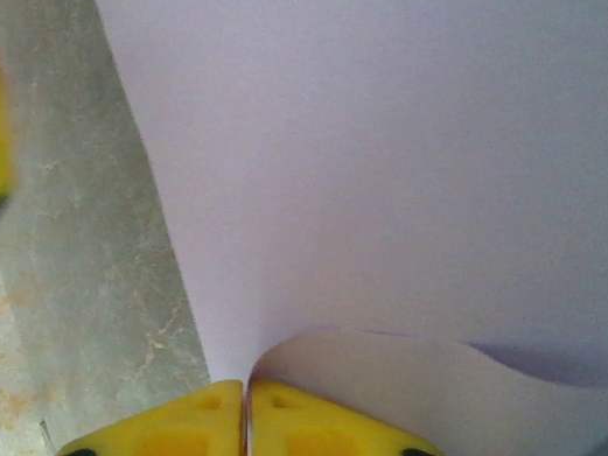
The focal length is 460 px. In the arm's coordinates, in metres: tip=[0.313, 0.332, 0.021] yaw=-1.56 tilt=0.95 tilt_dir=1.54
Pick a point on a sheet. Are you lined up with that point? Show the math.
Sheet: pixel (406, 385)
Spot straight below the gripper: (270, 389)
Error right in the image ≈ 0.030 m
Error up in the image ≈ 0.023 m
Image right, in the arm's axes = (cos(yaw), sin(yaw)) = (cos(-1.56), sin(-1.56)) = (0.011, -1.000)
Image up, in the arm's axes = (-sin(yaw), cos(yaw)) = (1.000, 0.011)
Move = error right × image right + error up × image up = 0.030 × (0.011, -1.000) + 0.023 × (1.000, 0.011) = (0.023, -0.030) m
New position = tip + move = (0.313, 0.332) + (0.023, -0.030) = (0.336, 0.302) m
Distance to move = √(0.023² + (-0.030)²) = 0.038 m
Lined up (within 0.02 m)? 0.038 ≥ 0.02, so no
